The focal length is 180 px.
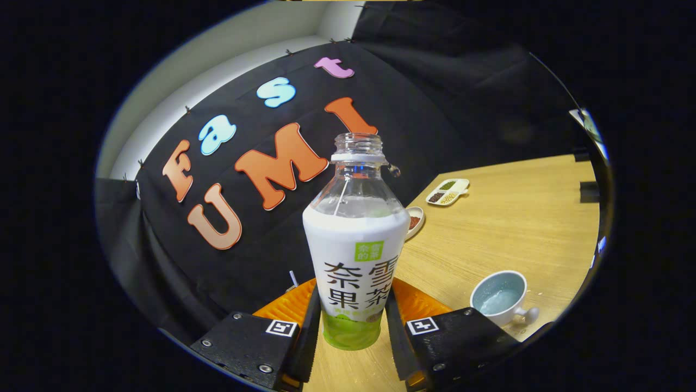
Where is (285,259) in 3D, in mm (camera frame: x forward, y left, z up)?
(711, 296, -284)

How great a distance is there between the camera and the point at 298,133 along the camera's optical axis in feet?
2.344

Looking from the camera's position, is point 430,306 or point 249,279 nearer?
point 430,306

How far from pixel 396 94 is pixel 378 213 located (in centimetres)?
108.0

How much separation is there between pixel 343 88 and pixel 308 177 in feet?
1.959

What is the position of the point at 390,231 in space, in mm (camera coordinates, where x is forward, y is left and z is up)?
(81, -17, -15)

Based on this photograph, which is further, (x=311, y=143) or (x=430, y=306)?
(x=311, y=143)

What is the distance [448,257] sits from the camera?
354 mm

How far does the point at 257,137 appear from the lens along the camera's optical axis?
679mm

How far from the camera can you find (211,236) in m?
0.627

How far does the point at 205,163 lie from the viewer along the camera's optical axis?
2.032 feet

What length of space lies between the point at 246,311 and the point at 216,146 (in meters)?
0.970

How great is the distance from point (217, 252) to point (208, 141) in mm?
637

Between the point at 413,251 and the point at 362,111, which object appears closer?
the point at 413,251

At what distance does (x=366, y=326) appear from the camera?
0.357 feet

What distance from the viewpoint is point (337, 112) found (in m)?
0.763

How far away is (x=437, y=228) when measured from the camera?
1.559ft
